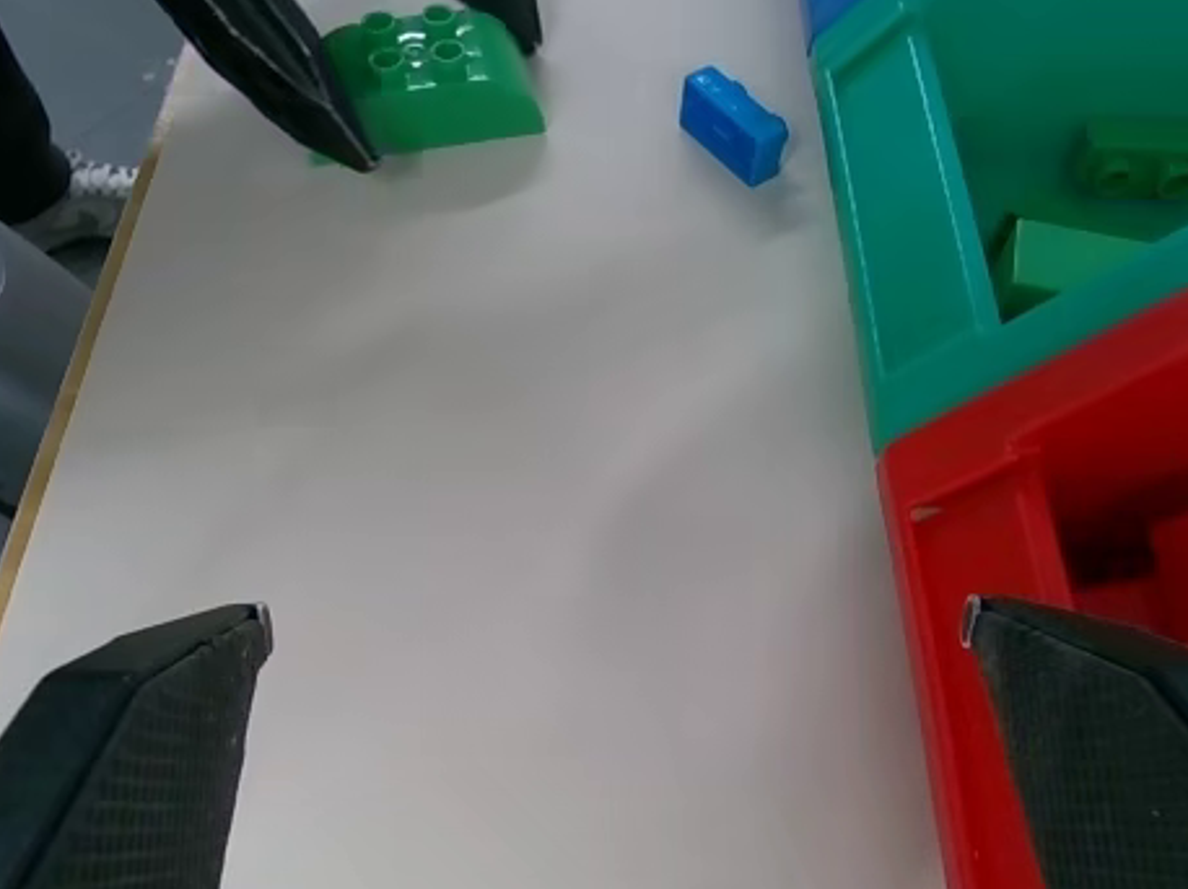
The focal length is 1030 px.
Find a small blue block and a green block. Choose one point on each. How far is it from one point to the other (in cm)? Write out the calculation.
Small blue block: pixel (724, 117), depth: about 26.4 cm
Green block: pixel (437, 79), depth: about 26.2 cm
Offset in the image plane: about 7.5 cm
Depth offset = 26.4 - 26.2 = 0.2 cm
Straight-line distance = sqrt(offset in the image plane^2 + depth offset^2) = sqrt(7.5^2 + 0.2^2) = 7.5 cm
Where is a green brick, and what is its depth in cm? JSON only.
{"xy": [1046, 260], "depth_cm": 21.1}
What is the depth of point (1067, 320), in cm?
17.0
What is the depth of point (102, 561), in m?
0.215
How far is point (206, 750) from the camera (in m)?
0.085
